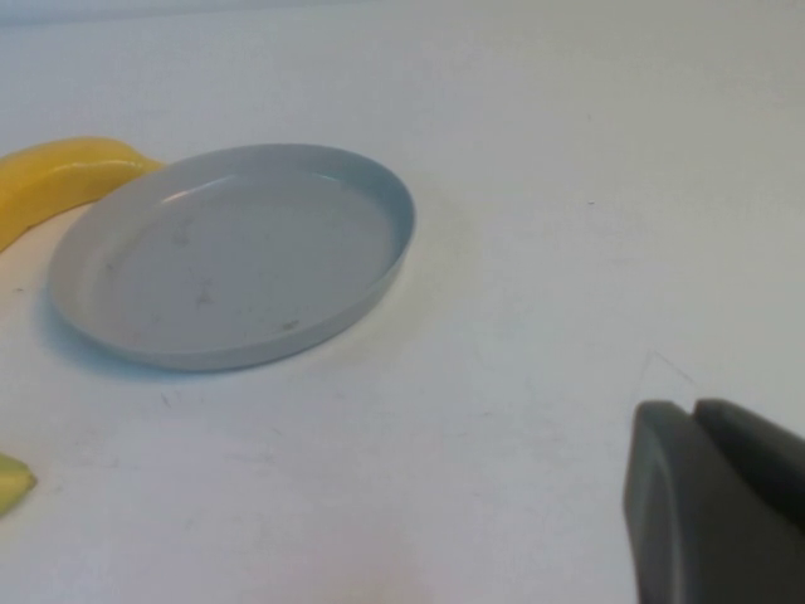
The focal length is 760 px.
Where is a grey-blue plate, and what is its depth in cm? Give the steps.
Pixel: (233, 252)
Endpoints: (50, 299), (414, 218)
Size in the image = sqrt((414 - 50)**2 + (299 - 218)**2) = 373 px
Real size ~ 19.2 cm
Depth = focal length * real size / size in the image = 760 * 19.2 / 373 = 39.1 cm
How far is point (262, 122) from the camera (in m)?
0.564
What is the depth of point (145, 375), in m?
0.355
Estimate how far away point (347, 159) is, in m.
0.477
